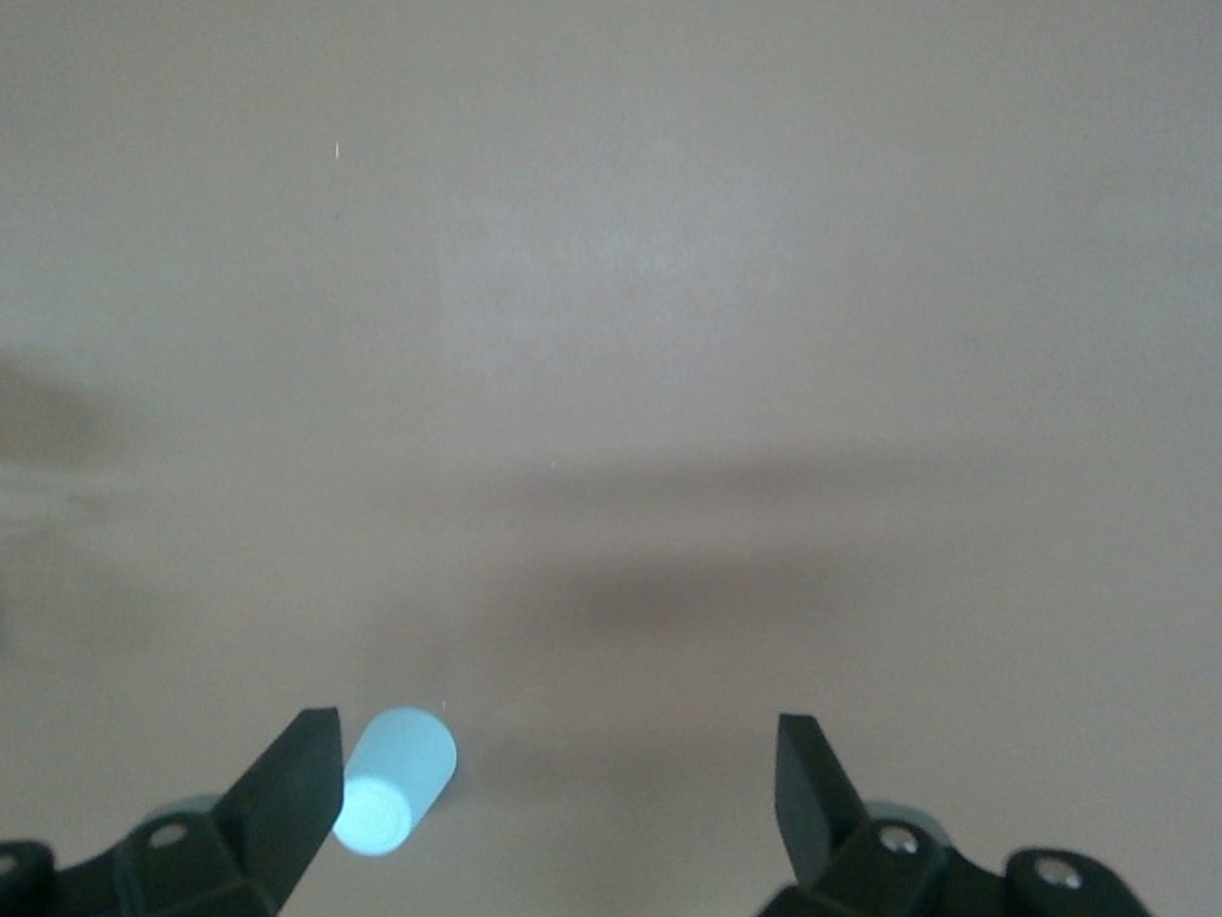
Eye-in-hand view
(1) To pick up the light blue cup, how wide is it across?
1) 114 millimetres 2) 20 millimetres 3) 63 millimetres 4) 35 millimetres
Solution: 3)
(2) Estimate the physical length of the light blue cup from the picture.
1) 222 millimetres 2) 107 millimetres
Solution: 2)
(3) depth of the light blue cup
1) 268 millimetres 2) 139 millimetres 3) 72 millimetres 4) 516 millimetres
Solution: 4)
